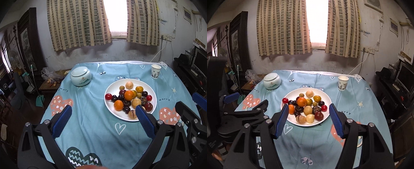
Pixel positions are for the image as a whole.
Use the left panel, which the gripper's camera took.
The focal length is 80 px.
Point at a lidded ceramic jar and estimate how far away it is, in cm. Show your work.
Pixel: (81, 76)
Opposite edges: (71, 81), (90, 72)
Size in the image = √((90 − 71)² + (81 − 72)²) = 21 px
Actual size ≈ 12.7 cm
Distance = focal length × actual size / size in the image = 80 × 12.7 / 21 = 48.4 cm
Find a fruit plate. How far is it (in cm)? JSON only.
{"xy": [110, 103], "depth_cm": 35.9}
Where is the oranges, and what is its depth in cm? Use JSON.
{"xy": [129, 95], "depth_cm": 31.6}
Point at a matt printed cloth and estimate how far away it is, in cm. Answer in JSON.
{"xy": [90, 117], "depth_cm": 31.9}
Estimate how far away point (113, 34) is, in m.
0.916
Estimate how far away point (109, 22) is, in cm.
81.1
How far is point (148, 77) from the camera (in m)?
0.479
